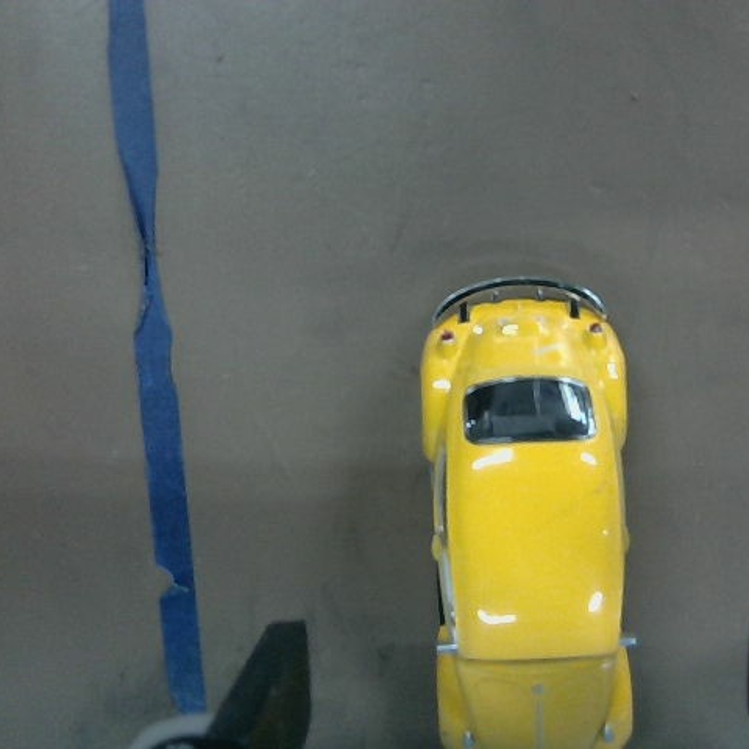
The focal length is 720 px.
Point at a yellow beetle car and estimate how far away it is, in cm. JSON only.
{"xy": [525, 389], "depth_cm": 15.3}
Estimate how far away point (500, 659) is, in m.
0.151
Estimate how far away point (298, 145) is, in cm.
17.8
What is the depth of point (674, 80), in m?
0.174
